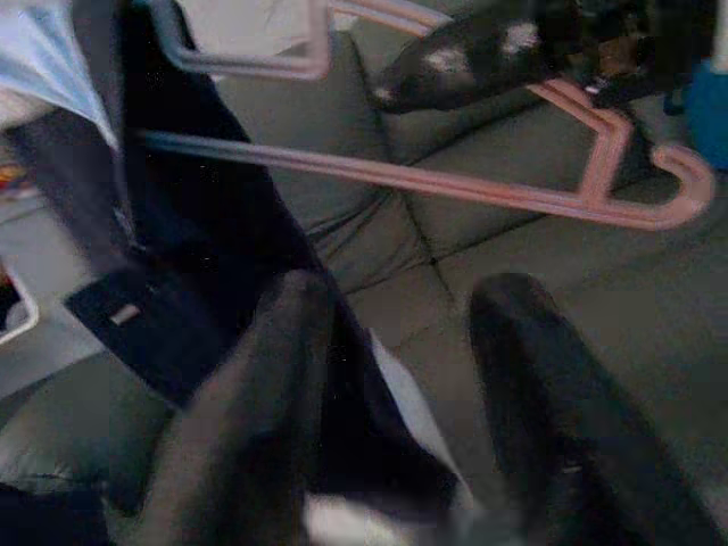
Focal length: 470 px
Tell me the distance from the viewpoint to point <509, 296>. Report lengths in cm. 8.7 centimetres
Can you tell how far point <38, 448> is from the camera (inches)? 25.0 inches
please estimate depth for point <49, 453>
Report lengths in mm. 629 millimetres
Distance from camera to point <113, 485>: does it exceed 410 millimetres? Yes
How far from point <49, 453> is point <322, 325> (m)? 0.735 metres
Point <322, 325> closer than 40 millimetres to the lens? No
